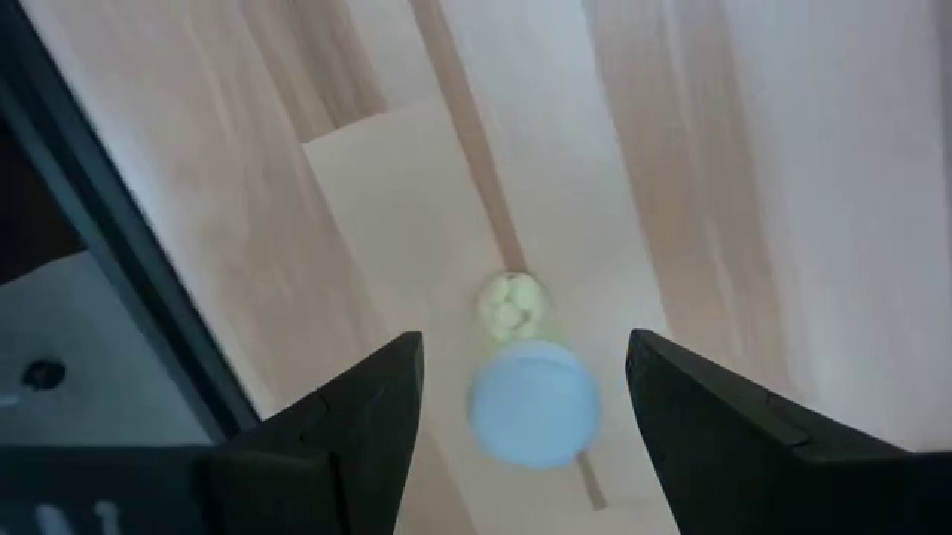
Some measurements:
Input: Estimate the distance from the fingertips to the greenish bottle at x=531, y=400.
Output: 1.7 cm.
